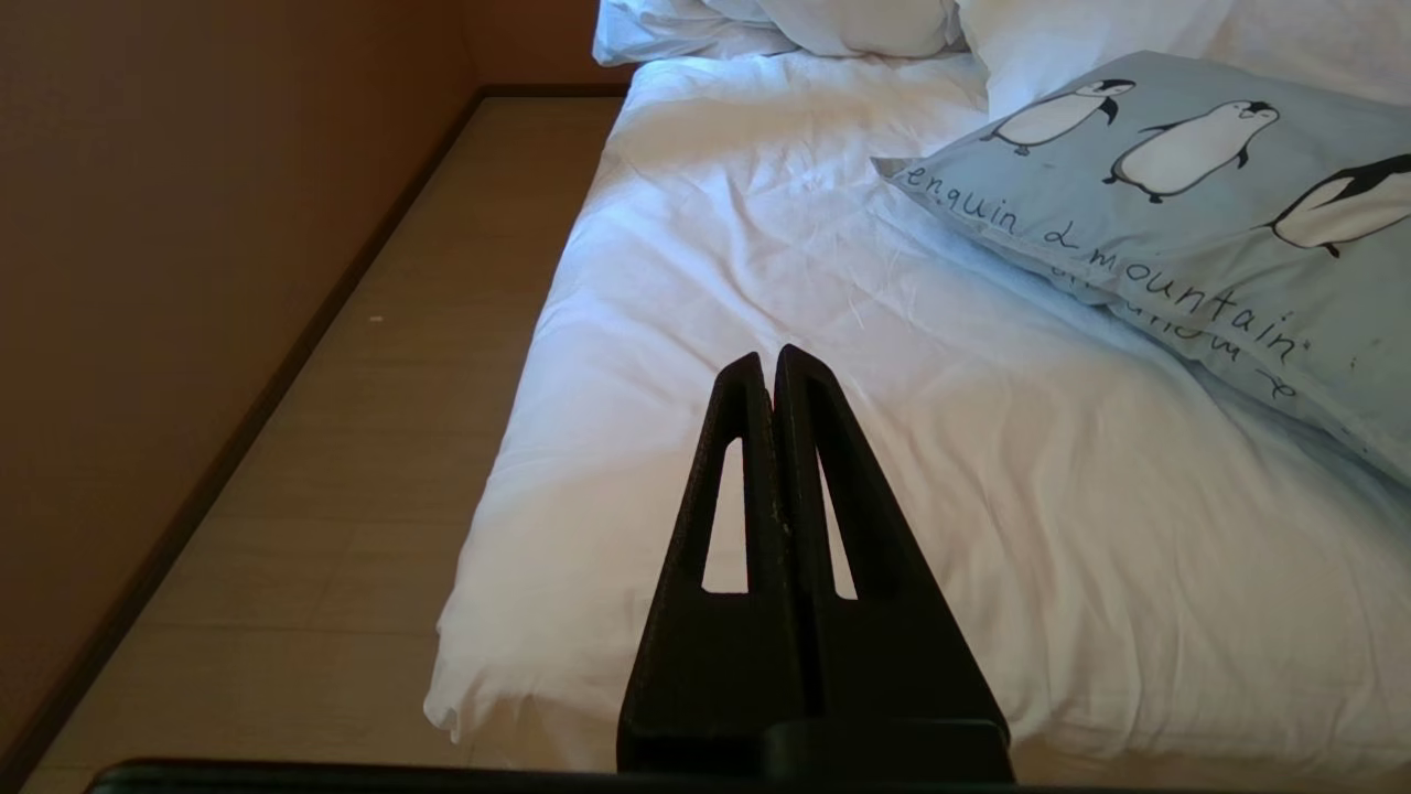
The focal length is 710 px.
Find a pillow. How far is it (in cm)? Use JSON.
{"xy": [1191, 221], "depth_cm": 51.6}
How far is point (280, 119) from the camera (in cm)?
143.2
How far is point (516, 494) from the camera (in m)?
0.51
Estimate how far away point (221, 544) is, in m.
1.19
